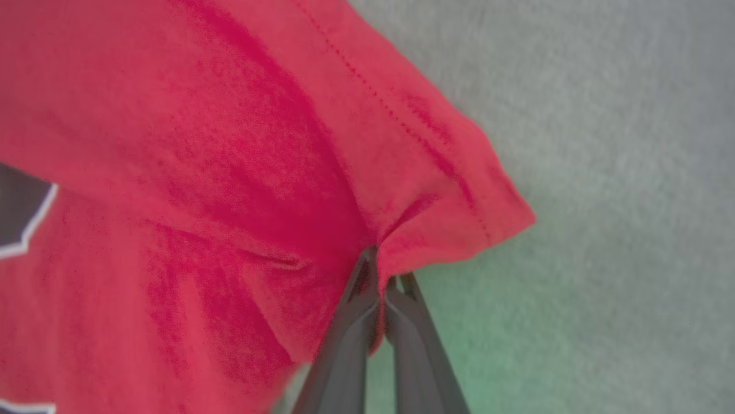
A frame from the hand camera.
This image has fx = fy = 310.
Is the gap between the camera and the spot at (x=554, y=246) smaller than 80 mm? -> no
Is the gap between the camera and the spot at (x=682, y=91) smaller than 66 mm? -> no
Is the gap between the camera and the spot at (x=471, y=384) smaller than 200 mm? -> yes
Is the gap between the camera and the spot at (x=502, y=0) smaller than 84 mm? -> no
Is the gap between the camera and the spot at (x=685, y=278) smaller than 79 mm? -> no
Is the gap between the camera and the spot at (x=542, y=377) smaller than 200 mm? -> yes
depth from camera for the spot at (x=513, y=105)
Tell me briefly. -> Around 110 mm.
